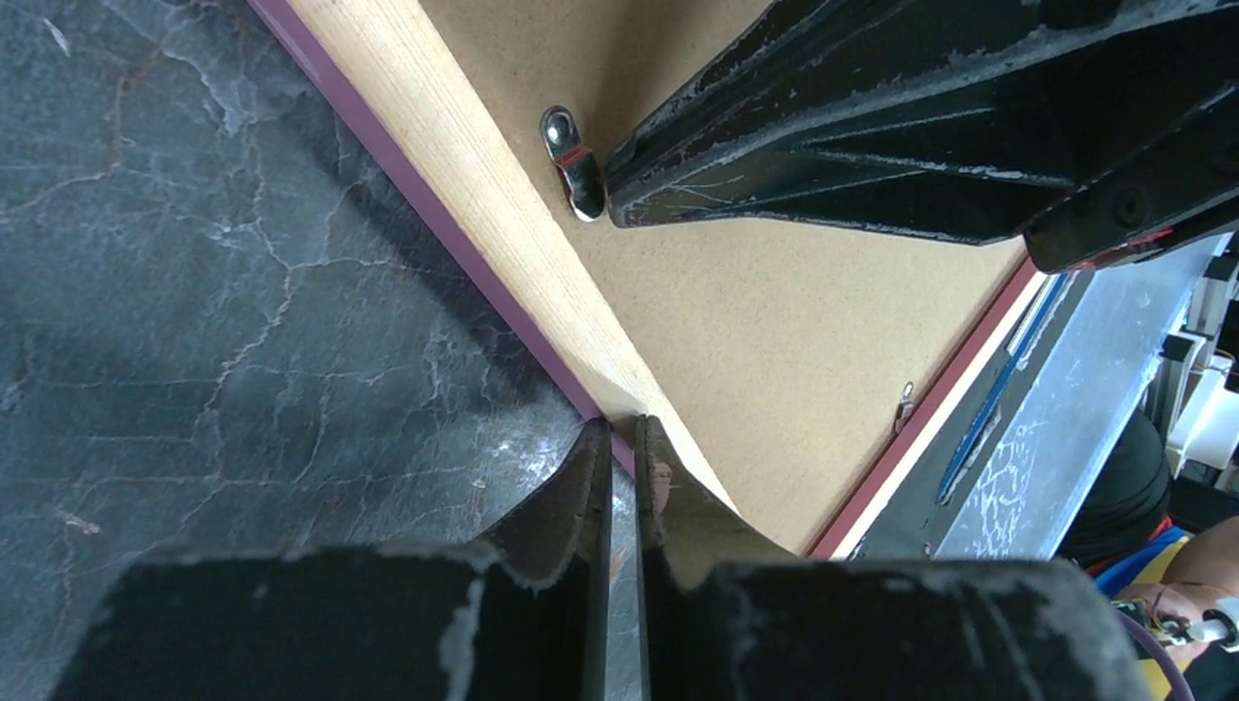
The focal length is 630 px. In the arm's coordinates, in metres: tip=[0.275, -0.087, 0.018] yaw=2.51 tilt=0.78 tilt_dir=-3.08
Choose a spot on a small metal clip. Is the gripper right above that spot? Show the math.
Small metal clip: pixel (574, 159)
Spot straight below the gripper: (583, 405)
Gap right in the picture ≈ -0.008 m
Gap up in the picture ≈ 0.062 m
Picture right, in the arm's axes = (cos(yaw), sin(yaw)) = (cos(2.51), sin(2.51)) = (-0.807, 0.590)
Picture up, in the arm's axes = (-sin(yaw), cos(yaw)) = (-0.590, -0.807)
Move = gap right · picture right + gap up · picture up = -0.008 · (-0.807, 0.590) + 0.062 · (-0.590, -0.807) = (-0.030, -0.055) m
Target = tip + move = (0.275, -0.087) + (-0.030, -0.055) = (0.245, -0.142) m
Length of the move = √((-0.030)² + (-0.055)²) = 0.063 m
Lined up (within 0.02 m)? 0.063 ≥ 0.02, so no
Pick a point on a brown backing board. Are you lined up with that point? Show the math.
Brown backing board: pixel (785, 320)
Spot straight below the gripper: (583, 405)
Gap right in the picture ≈ 0.068 m
Gap up in the picture ≈ 0.010 m
Picture right, in the arm's axes = (cos(yaw), sin(yaw)) = (cos(2.51), sin(2.51)) = (-0.807, 0.590)
Picture up, in the arm's axes = (-sin(yaw), cos(yaw)) = (-0.590, -0.807)
Move = gap right · picture right + gap up · picture up = 0.068 · (-0.807, 0.590) + 0.010 · (-0.590, -0.807) = (-0.061, 0.032) m
Target = tip + move = (0.275, -0.087) + (-0.061, 0.032) = (0.214, -0.055) m
Length of the move = √((-0.061)² + 0.032²) = 0.069 m
Lined up (within 0.02 m)? 0.069 ≥ 0.02, so no
